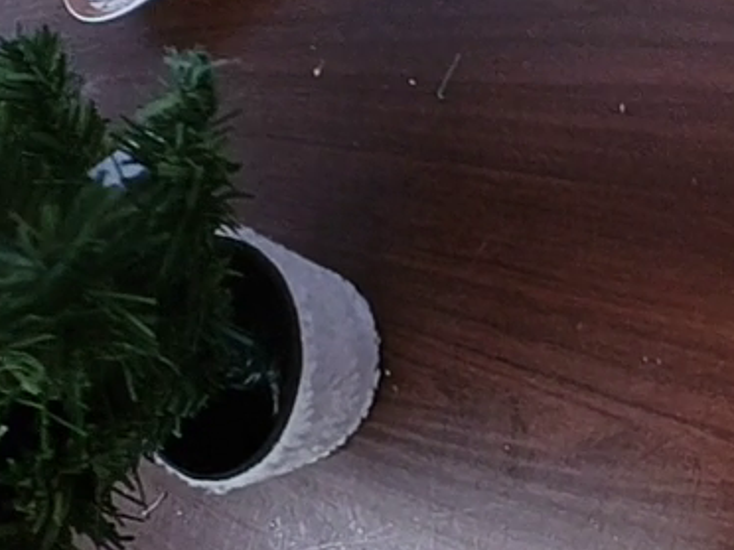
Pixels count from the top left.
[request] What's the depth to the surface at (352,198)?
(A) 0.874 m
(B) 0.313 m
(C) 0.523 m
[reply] (B) 0.313 m
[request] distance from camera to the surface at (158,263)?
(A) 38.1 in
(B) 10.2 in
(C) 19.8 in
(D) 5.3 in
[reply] (D) 5.3 in
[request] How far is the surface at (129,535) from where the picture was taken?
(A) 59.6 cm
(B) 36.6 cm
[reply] (B) 36.6 cm
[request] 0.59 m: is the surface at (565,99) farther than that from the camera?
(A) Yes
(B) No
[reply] (B) No
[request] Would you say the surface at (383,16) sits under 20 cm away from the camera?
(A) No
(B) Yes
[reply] (A) No
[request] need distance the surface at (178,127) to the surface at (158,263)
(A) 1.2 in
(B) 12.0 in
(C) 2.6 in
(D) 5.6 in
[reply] (A) 1.2 in
